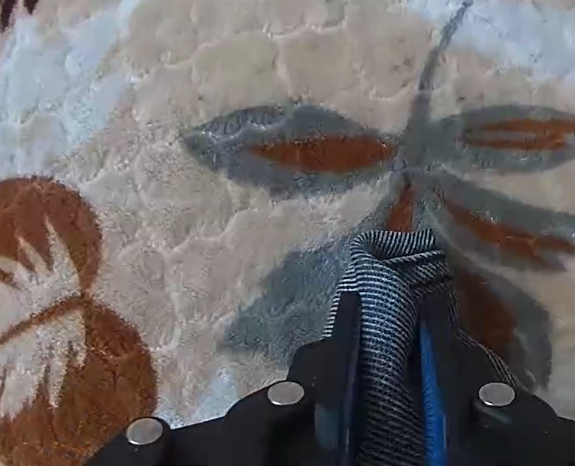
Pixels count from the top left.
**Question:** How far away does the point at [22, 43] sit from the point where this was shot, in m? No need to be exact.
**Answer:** about 0.16 meters

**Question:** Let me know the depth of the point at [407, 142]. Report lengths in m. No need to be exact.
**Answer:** about 0.15 meters

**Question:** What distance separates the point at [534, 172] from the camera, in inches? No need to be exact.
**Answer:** about 6 inches

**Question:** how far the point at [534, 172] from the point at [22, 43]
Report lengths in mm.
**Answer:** about 213 millimeters

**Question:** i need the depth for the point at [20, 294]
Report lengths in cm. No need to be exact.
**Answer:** about 15 centimeters

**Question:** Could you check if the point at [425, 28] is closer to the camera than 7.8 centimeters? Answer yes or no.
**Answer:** no

